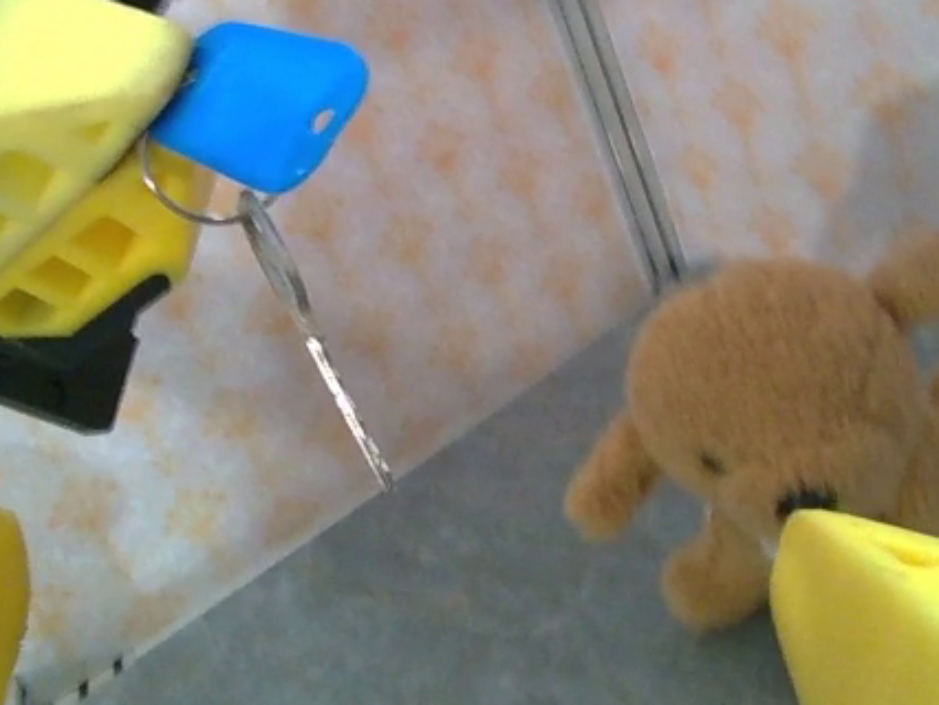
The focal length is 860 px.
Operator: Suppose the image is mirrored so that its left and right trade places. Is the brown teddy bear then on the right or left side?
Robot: Left
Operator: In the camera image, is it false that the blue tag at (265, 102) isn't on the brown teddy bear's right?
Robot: No
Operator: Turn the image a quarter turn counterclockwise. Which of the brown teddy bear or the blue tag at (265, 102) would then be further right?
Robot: The brown teddy bear
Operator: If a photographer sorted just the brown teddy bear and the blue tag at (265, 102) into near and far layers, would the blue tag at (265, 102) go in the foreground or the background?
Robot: The foreground
